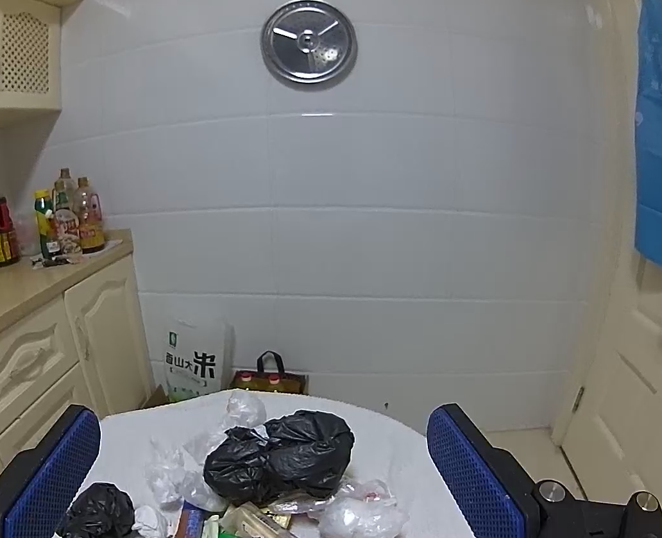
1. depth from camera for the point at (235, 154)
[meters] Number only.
1.131
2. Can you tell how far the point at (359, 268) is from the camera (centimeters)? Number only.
123.0
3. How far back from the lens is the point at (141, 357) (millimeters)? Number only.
1281
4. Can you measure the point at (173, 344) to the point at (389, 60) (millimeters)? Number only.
1150
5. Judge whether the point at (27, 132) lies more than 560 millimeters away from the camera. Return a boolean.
True
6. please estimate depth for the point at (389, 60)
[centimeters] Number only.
104.8
